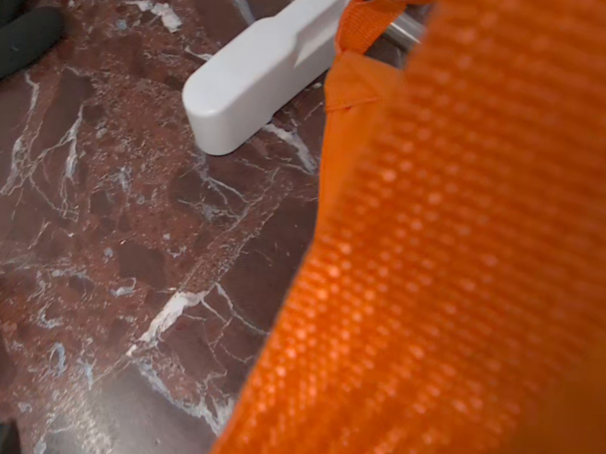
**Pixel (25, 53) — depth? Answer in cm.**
around 30.7cm

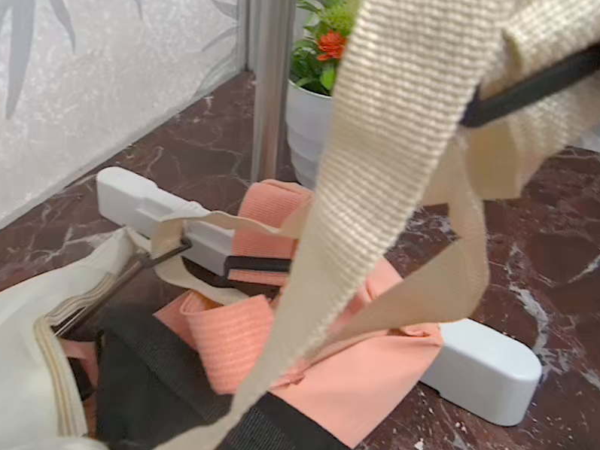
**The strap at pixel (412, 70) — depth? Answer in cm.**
around 10.5cm

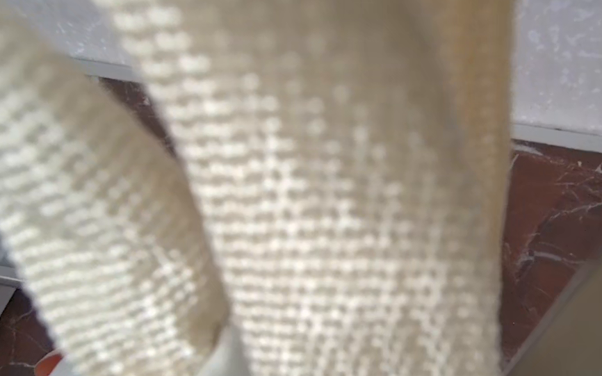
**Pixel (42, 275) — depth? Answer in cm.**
around 6.4cm

